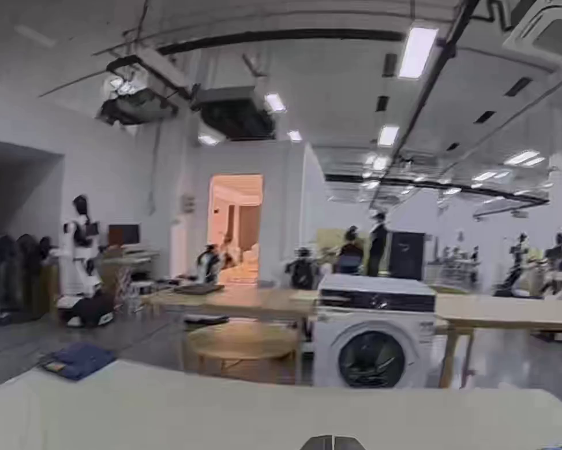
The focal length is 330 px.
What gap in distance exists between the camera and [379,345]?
146.2 cm

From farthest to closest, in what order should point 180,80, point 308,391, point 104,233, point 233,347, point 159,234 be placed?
point 159,234 → point 104,233 → point 180,80 → point 233,347 → point 308,391

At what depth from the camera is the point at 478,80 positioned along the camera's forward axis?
6373 millimetres

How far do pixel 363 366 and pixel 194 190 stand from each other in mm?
5982

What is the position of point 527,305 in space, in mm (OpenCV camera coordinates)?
(1606, 463, 1688)

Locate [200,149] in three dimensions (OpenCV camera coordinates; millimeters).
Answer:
(-1723, -1629, 6893)

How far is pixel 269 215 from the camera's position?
21.529ft

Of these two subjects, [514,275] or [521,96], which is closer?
[514,275]

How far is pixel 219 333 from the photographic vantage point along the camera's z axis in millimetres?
2086

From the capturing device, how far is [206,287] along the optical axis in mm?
2054

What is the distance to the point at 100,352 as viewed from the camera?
1137 millimetres

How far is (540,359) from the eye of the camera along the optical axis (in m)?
2.502

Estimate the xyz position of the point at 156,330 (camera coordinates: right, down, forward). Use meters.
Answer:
(-1.474, 1.144, 3.503)

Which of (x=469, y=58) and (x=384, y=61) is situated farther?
(x=384, y=61)

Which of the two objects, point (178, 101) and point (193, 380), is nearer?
point (193, 380)

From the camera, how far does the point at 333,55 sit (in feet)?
22.140

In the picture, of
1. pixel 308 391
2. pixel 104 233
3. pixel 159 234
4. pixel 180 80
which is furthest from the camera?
pixel 159 234

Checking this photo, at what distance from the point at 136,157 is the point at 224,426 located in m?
6.236

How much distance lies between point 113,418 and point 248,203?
6.412 metres

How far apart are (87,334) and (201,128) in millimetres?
4905

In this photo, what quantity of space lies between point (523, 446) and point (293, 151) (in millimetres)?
6372

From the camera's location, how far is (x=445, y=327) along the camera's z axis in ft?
4.703

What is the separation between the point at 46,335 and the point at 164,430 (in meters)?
3.390
